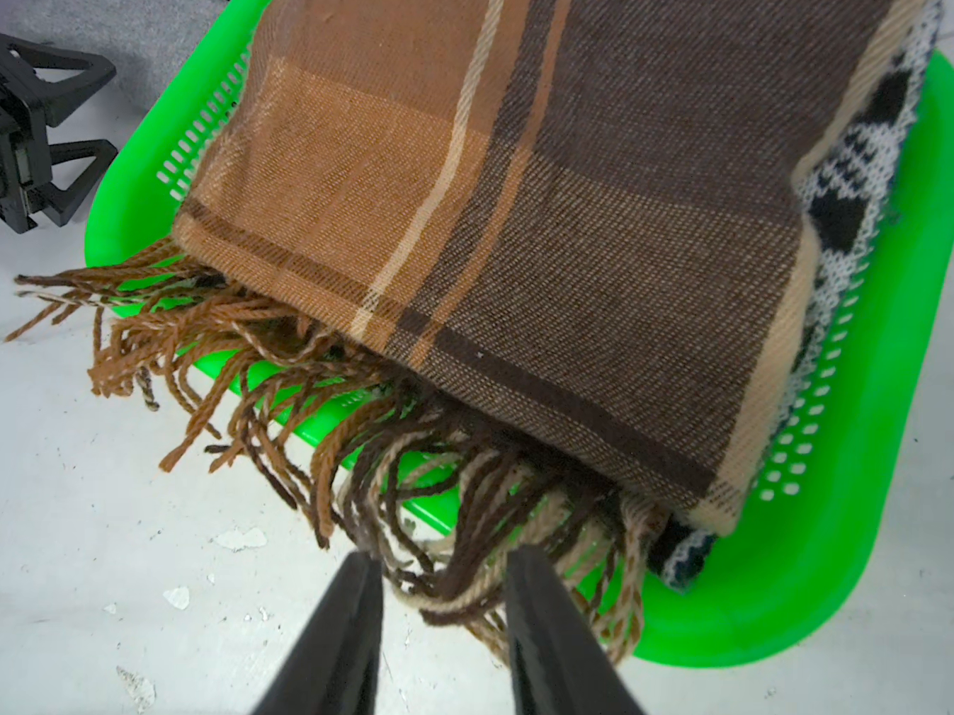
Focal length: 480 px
Query: How far should the end effector advance along its axis to be level with the scarf seen at (491, 227)? Measure in centimetres.
Result: 13.6
Query: Seen from my wrist camera, is the scarf seen at (491, 227) above or below my line, and how far? Measure in centimetres. Positive means down.
Result: -2.4
Query: Horizontally speaking, is the scarf seen at (491, 227) right of the tool tip?
Result: Yes.
